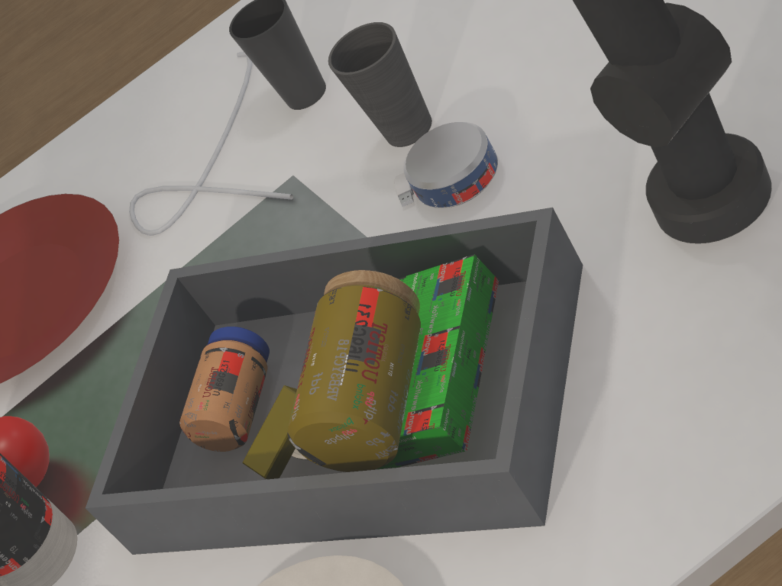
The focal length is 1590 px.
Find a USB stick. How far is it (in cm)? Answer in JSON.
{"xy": [403, 190], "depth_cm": 151.0}
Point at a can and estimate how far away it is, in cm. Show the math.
Position in the image: (450, 165)
Opposite edges: (411, 188), (489, 141)
Size in pixels = √((489 − 411)² + (188 − 141)²) = 91 px
Physical size ≈ 8.3 cm
Depth = focal length × physical size ÷ size in pixels = 1590 × 8.3 ÷ 91 = 145.0 cm
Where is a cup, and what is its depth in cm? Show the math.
Position in the image: (382, 82)
Opposite edges: (349, 32), (427, 132)
Size in pixels = √((427 − 349)² + (132 − 32)²) = 127 px
Physical size ≈ 12.3 cm
Depth = focal length × physical size ÷ size in pixels = 1590 × 12.3 ÷ 127 = 154.0 cm
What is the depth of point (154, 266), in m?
1.613
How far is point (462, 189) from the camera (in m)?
1.458
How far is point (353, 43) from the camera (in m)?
1.537
